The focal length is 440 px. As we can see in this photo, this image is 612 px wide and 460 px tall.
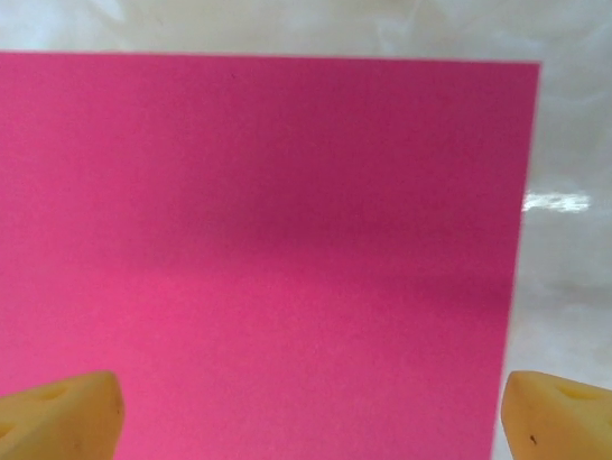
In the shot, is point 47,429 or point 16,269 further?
point 16,269

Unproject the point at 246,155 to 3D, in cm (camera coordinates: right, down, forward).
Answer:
(-1.7, -2.1, 12.4)

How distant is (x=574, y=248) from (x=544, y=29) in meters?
0.056

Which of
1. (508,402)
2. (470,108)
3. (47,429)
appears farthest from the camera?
(470,108)

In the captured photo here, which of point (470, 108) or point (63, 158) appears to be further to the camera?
point (63, 158)

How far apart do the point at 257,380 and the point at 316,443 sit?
27 millimetres

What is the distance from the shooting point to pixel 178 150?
127 millimetres

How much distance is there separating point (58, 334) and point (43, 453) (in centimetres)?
8.5

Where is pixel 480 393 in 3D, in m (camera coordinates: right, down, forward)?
(0.049, 0.046, 0.124)

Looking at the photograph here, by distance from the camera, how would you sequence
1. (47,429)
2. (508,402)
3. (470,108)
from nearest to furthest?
1. (47,429)
2. (508,402)
3. (470,108)

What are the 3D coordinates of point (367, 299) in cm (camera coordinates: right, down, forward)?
(1.7, 1.9, 12.5)

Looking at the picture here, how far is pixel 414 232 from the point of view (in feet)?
0.394

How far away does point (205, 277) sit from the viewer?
0.433 ft

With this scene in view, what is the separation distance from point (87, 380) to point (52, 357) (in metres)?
0.075

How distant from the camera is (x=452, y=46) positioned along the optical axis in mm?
111

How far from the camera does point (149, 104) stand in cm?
12.6

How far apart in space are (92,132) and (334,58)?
7.4 centimetres

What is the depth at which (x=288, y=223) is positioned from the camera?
0.411 feet

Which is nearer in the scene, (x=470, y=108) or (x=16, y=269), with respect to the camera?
(x=470, y=108)

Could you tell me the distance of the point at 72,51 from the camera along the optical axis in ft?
0.417

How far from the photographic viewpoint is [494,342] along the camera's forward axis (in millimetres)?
121

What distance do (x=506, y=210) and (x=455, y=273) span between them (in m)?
0.021

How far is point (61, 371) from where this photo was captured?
0.146 m
